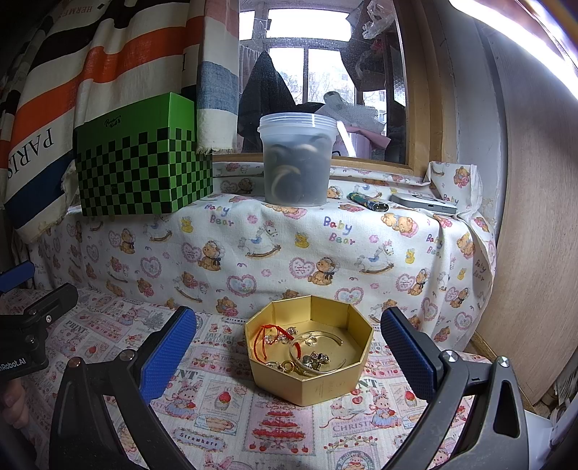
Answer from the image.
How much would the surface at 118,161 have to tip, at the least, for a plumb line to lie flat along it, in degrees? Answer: 4°
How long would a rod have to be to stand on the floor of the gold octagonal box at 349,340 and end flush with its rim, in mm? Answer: 37 millimetres
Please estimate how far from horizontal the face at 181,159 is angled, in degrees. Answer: 89°
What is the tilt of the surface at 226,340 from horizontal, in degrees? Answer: 0°
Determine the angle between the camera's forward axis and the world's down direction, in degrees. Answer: 74°
